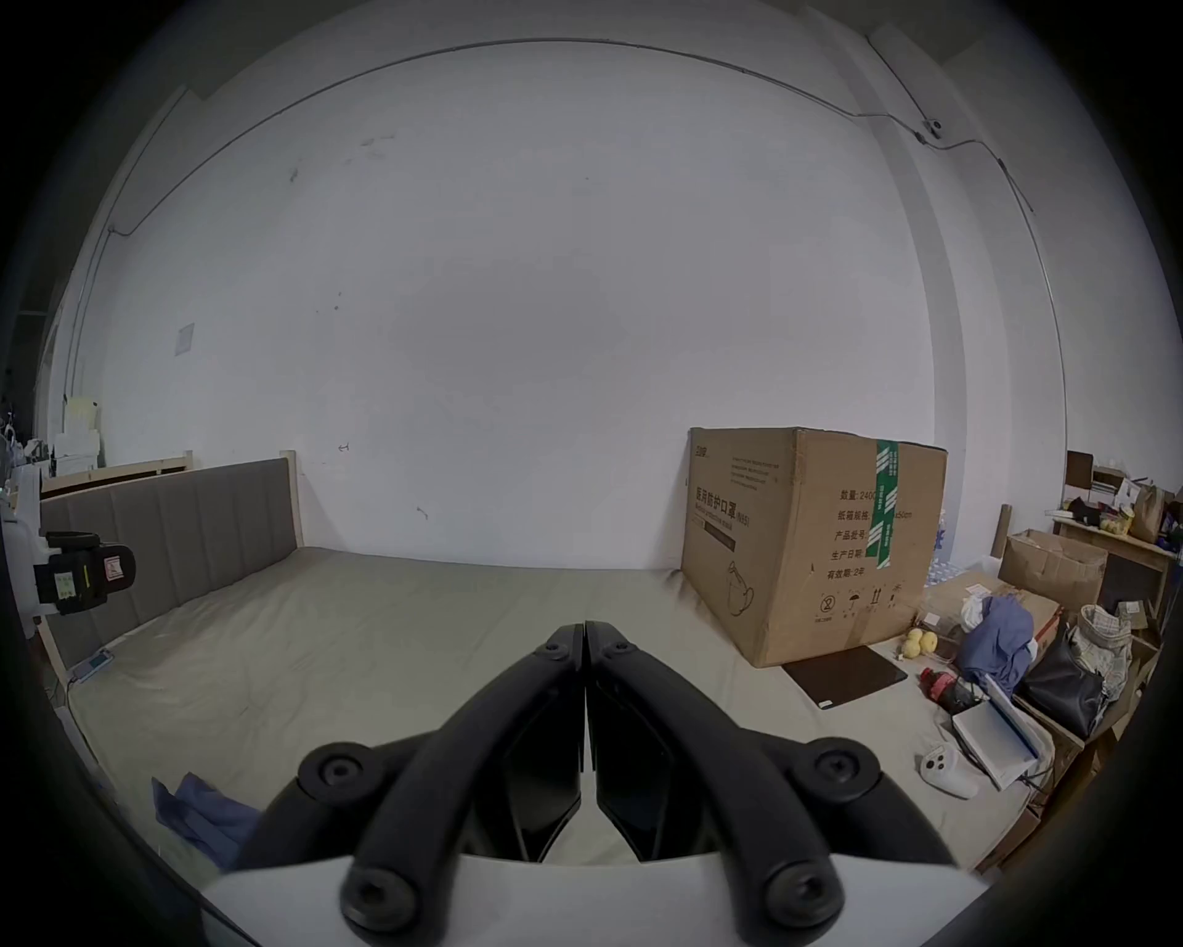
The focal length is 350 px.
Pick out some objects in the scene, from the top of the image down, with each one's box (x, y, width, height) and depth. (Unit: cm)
1. large cardboard box: [682, 428, 264, 238], 58.1 cm
2. dark brown flat board: [782, 646, 125, 63], 52.6 cm

